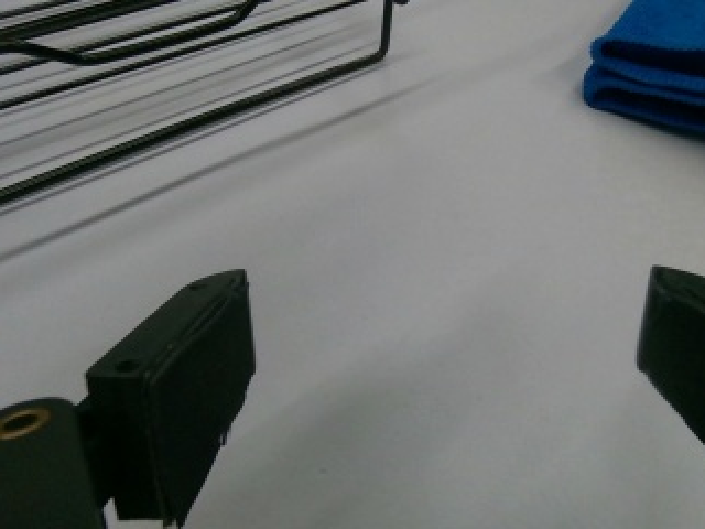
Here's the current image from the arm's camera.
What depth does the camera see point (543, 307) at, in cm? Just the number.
15.1

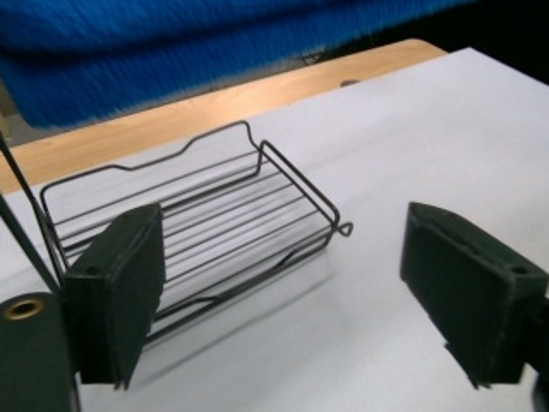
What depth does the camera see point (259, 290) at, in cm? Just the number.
29.4

